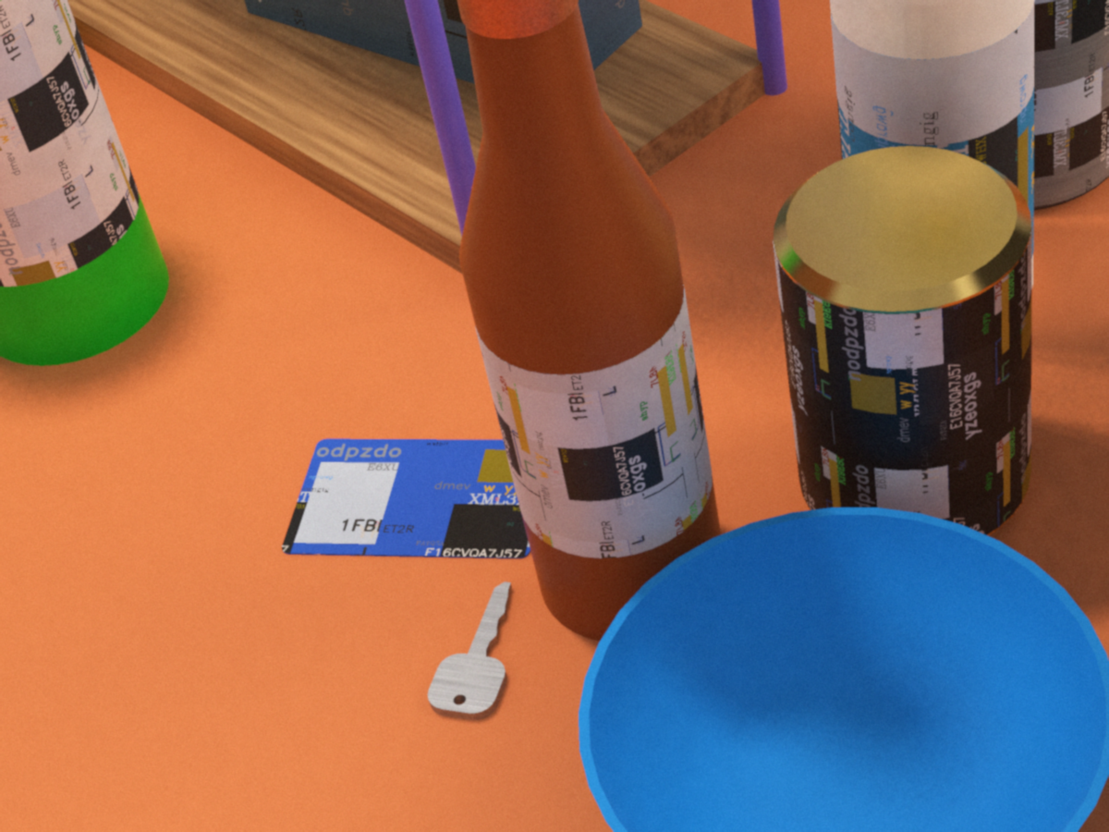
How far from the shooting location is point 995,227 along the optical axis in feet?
1.912

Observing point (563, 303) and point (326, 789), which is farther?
point (326, 789)

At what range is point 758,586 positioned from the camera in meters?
0.614

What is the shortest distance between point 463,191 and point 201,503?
0.144 metres

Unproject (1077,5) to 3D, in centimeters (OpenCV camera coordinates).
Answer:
(17.6, -13.9, 69.3)

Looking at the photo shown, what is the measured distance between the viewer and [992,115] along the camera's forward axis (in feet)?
2.133

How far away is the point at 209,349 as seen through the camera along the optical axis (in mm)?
773

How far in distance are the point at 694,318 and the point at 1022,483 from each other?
0.149 metres

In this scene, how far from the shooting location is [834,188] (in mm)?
607

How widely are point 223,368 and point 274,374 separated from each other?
0.022 metres

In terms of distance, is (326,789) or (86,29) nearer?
(326,789)

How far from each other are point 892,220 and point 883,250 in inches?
0.52

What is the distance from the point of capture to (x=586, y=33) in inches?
32.40

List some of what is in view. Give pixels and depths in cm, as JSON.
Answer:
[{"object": "can", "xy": [909, 335], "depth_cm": 57.6}, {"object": "card", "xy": [408, 501], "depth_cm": 69.7}]

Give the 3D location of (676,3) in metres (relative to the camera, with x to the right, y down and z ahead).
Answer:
(0.053, -0.179, 0.891)

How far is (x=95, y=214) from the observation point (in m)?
0.750

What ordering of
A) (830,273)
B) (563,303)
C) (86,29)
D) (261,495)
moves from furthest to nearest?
(86,29) > (261,495) > (830,273) > (563,303)

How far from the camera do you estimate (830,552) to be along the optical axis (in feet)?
2.012
